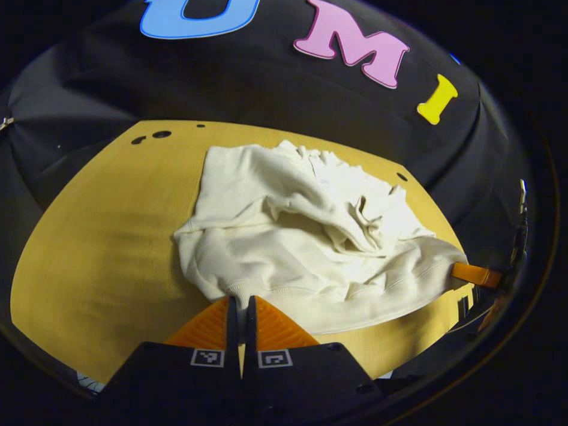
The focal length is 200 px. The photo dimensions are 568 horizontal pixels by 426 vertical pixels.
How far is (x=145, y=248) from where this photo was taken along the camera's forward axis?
19.2cm

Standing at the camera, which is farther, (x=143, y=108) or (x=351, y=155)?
(x=351, y=155)

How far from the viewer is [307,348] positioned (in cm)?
6.8

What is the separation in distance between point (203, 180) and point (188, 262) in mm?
176

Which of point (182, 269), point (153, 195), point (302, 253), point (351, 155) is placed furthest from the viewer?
point (351, 155)

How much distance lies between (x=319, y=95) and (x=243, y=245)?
525mm

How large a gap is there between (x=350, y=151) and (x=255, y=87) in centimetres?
40.6

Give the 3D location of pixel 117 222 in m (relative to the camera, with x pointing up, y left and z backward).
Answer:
(-0.015, 0.234, -0.199)

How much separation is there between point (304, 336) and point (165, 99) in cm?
66.8

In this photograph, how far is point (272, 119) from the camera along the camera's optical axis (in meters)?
0.546

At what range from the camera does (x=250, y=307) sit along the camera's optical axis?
11.4cm

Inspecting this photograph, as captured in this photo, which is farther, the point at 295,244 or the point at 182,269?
the point at 295,244

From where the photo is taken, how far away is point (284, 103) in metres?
0.488

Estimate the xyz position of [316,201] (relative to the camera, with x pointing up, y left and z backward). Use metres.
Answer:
(0.017, -0.043, -0.245)

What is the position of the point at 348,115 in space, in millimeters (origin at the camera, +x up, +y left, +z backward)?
(356, -229, -535)

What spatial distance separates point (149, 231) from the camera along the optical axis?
21.0cm

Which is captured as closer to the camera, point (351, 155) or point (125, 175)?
point (125, 175)

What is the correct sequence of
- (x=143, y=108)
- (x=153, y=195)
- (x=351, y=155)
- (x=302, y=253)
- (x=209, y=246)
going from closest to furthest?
(x=209, y=246) → (x=302, y=253) → (x=153, y=195) → (x=143, y=108) → (x=351, y=155)

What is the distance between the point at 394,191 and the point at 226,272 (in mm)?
472

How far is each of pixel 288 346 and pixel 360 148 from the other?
0.769m

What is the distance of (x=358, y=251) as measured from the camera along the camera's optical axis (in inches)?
10.02

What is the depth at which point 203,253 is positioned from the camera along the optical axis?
0.618ft

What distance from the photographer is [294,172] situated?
0.939ft
